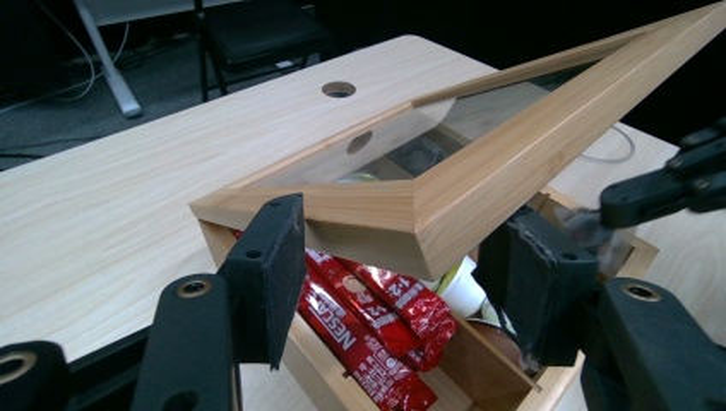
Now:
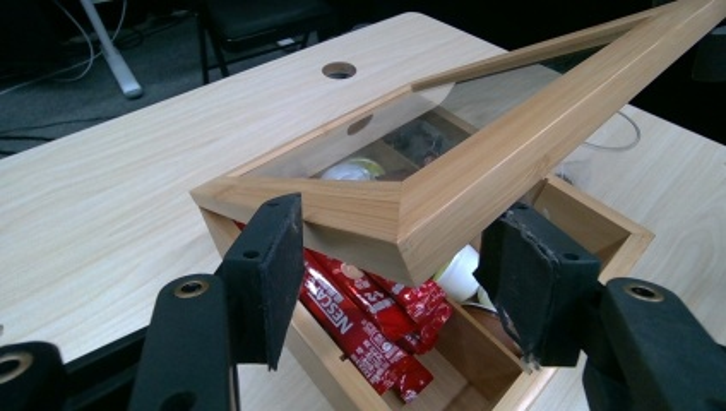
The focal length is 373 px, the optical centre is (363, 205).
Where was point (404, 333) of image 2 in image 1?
[409, 349]
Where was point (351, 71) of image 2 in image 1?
[351, 90]
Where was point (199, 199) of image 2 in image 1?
[198, 211]
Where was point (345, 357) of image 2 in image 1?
[347, 374]
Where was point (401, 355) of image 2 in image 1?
[406, 372]
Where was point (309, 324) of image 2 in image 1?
[309, 339]
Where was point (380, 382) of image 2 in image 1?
[384, 401]
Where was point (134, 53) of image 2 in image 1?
[135, 74]
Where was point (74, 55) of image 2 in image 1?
[75, 76]
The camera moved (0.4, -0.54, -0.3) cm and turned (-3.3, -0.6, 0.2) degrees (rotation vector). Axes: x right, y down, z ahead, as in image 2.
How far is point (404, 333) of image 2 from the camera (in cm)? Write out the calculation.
Match in image 1: (409, 349)
Lens distortion: small
Corrected for the turn = (409, 349) rotated by (3.3, 0.6, -0.2) degrees = (412, 325)
Disparity in x = 412 - 404 = 8 px, too small to triangulate
Depth by eye ~ 20.4 cm
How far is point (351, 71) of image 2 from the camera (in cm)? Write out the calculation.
Match in image 1: (351, 90)
Lens distortion: small
Corrected for the turn = (351, 90) rotated by (3.3, 0.6, -0.2) degrees = (354, 66)
Disparity in y = 66 - 71 = -5 px, too small to triangulate
Depth by eye ~ 53.9 cm
